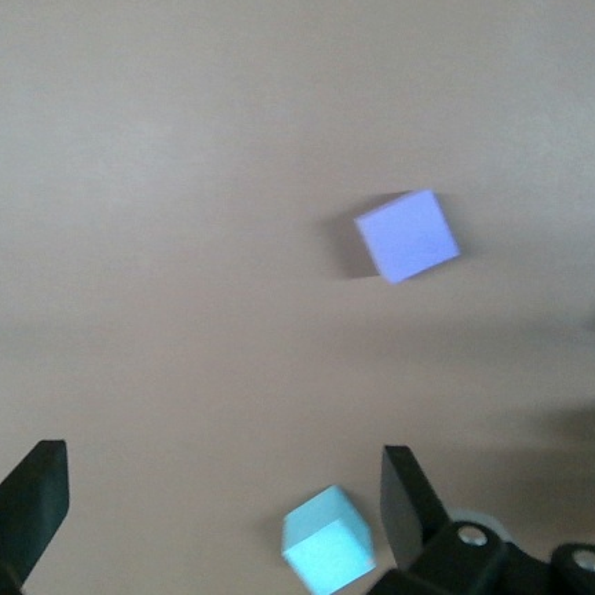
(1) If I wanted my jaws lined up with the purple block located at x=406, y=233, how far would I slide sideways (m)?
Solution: Right: 0.130 m.
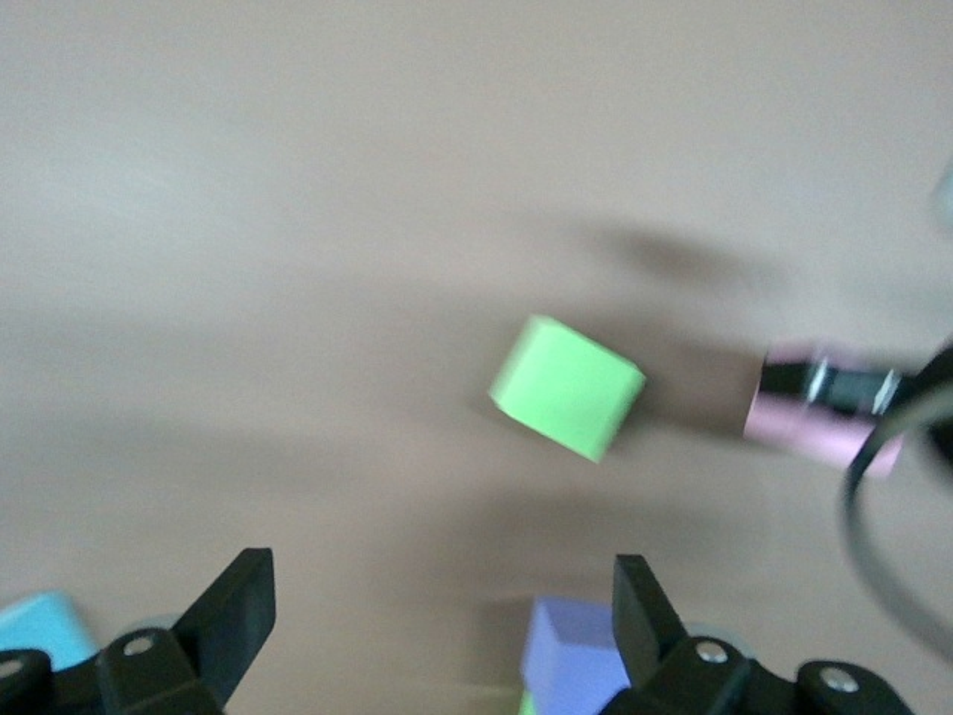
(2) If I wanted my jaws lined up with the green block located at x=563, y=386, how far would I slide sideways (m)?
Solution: Right: 0.056 m.
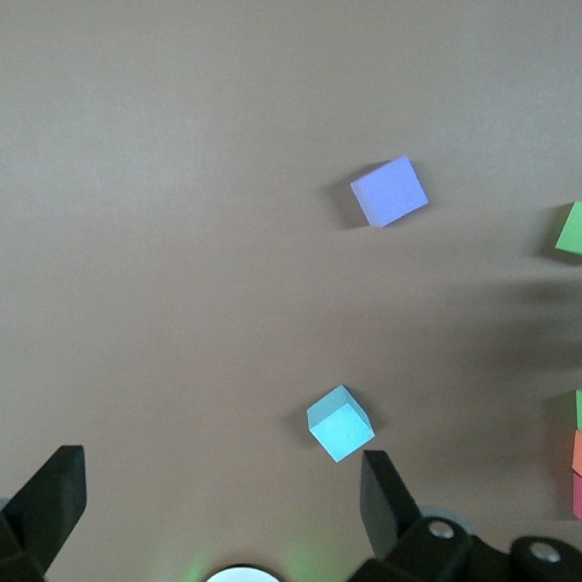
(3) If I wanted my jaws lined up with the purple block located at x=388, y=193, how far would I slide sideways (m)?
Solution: Right: 0.161 m.
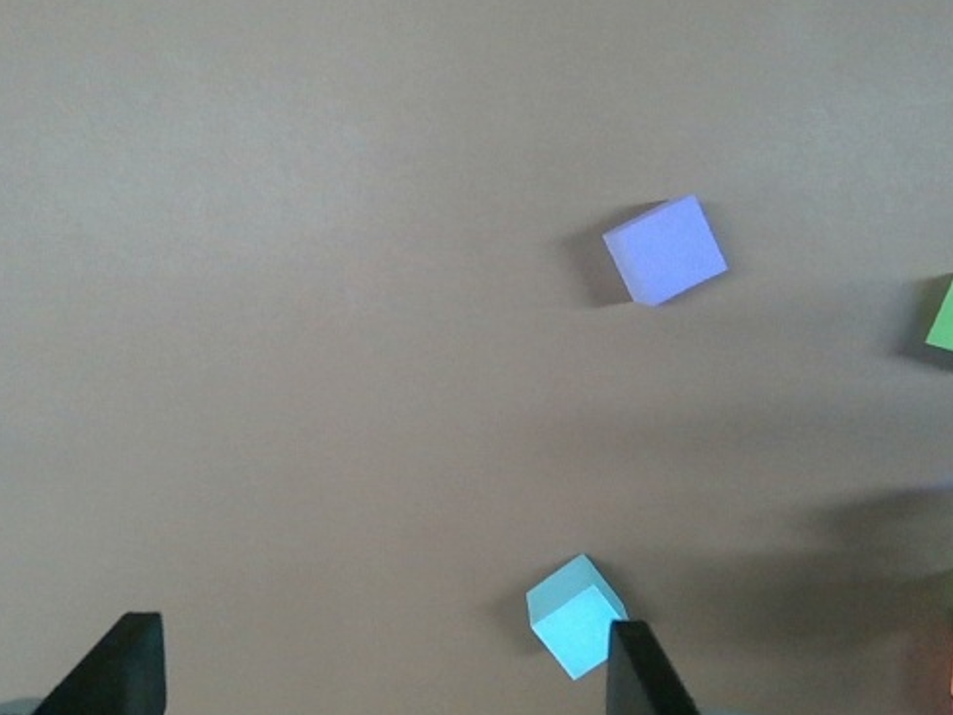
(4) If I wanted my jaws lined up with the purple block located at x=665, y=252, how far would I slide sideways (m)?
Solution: Right: 0.174 m.
